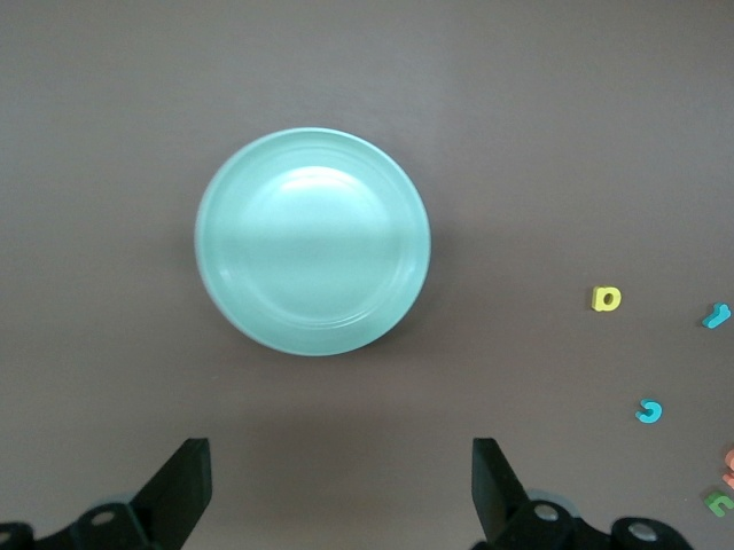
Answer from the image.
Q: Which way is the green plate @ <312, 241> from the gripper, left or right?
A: Left, that's it.
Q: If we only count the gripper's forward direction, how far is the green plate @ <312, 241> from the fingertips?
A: The green plate @ <312, 241> is 244 millimetres ahead.
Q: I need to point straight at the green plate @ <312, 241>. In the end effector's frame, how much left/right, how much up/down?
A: Move the gripper 42 millimetres left and 76 millimetres up.
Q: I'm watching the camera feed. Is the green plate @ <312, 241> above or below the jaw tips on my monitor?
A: In the frame, the green plate @ <312, 241> is above the jaw tips.
